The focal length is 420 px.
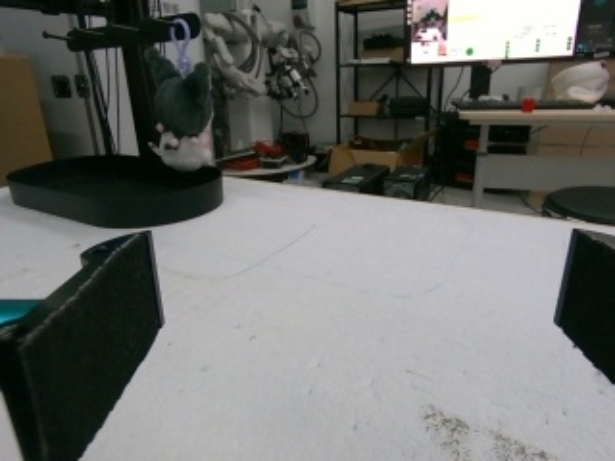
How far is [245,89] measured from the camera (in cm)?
274.5

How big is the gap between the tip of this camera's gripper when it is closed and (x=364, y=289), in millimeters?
168

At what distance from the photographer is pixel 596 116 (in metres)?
1.215

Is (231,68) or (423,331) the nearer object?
(423,331)

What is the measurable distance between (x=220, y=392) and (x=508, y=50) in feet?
5.612

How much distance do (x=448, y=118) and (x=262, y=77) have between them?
4.159 feet

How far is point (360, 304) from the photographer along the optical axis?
0.256 meters

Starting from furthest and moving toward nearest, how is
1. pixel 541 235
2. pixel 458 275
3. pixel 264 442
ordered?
pixel 541 235 > pixel 458 275 > pixel 264 442

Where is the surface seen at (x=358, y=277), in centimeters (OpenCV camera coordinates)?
(3.6, 3.3, 29.1)

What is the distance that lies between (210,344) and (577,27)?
1.745 m

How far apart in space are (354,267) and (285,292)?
0.059 meters

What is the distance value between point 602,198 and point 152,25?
1.098m

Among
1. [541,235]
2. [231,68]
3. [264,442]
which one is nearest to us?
[264,442]

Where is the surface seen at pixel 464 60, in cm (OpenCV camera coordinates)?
(60.1, -65.3, 158.7)

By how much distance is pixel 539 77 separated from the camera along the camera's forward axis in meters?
2.712

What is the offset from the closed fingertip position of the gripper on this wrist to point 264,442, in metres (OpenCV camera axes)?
(-0.027, 0.077, 0.051)

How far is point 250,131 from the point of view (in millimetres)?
3059

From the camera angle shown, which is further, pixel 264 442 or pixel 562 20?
pixel 562 20

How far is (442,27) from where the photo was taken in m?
1.569

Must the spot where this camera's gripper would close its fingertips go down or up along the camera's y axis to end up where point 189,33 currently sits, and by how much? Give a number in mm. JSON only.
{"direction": "up", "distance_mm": 216}

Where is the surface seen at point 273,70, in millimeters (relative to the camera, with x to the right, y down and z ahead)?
(-230, -1104, 2870)

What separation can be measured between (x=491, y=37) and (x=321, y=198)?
1.415 meters

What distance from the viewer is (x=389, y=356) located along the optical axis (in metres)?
0.210

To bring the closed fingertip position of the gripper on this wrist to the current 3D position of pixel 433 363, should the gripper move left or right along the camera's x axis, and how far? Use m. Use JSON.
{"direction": "right", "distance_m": 0.051}

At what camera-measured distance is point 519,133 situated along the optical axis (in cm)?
248.6

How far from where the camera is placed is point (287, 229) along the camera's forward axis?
1.265ft

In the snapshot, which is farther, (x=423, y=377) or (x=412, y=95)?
(x=412, y=95)
